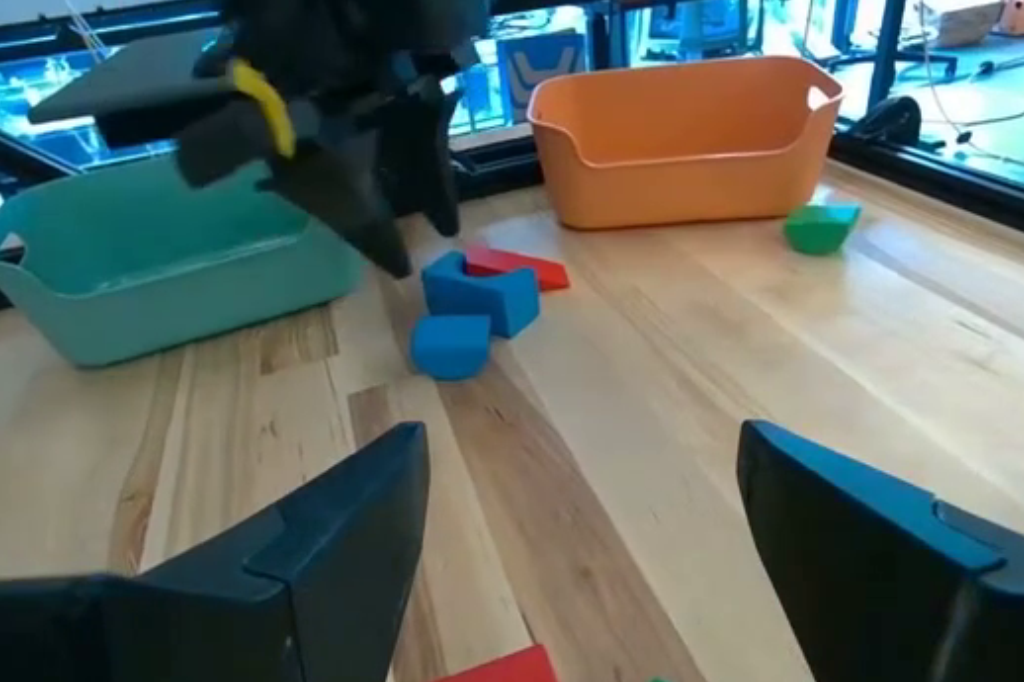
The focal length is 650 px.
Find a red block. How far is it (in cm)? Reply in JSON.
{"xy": [489, 259], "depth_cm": 37.9}
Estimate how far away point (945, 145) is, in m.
2.648
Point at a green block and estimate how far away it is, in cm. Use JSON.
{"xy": [819, 224], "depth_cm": 38.0}
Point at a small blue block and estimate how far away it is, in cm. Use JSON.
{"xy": [503, 295], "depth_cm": 33.7}
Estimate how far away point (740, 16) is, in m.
3.128
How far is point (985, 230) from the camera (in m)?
0.394
